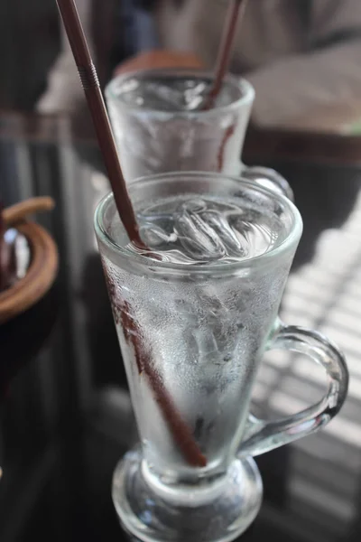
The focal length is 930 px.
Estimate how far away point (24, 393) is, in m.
0.447
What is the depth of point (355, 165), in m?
0.662
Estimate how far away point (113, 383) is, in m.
0.458
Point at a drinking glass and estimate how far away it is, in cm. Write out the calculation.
Pixel: (181, 128)
Edges: (109, 108), (286, 182)
Span in the image = √((286 − 109)² + (182 − 108)²) = 192 px
Actual span ≈ 10.3 cm
Depth = focal length × actual span / span in the image = 930 × 10.3 / 192 = 49.9 cm
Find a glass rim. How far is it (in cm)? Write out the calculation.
Pixel: (211, 266)
Edges: (96, 229), (301, 231)
Span in the image = √((301 − 96)² + (231 − 229)²) = 205 px
Actual span ≈ 7.2 cm
Depth = focal length × actual span / span in the image = 930 × 7.2 / 205 = 32.7 cm
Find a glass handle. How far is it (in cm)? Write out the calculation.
Pixel: (311, 415)
Edges: (258, 454), (328, 341)
Span in the image = √((328 − 258)² + (454 − 341)²) = 133 px
Actual span ≈ 5.3 cm
Depth = focal length × actual span / span in the image = 930 × 5.3 / 133 = 37.1 cm
